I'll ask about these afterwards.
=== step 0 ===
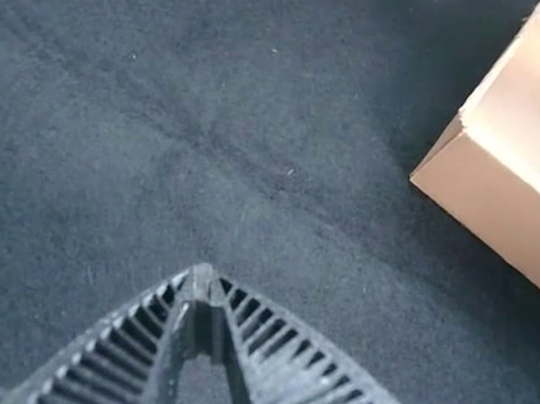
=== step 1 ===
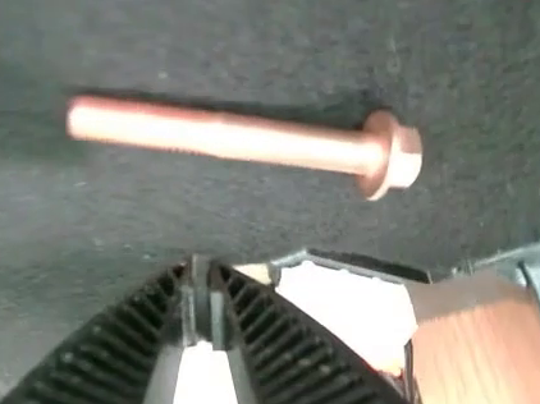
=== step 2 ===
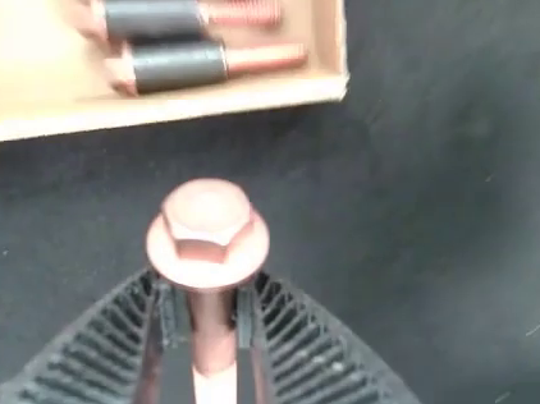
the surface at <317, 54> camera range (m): 0.231
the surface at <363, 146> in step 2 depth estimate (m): 0.246
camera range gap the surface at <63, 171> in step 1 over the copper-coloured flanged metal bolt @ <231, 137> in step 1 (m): 0.023
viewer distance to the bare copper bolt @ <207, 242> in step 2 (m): 0.105
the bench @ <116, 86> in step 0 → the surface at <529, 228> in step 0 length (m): 0.154
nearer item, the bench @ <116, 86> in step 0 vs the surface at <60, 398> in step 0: surface at <60, 398> in step 0
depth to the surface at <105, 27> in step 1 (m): 0.117
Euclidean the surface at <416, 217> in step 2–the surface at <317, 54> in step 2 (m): 0.083
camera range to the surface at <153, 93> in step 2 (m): 0.220
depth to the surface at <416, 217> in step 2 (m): 0.254
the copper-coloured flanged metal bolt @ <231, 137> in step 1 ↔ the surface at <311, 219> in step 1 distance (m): 0.054
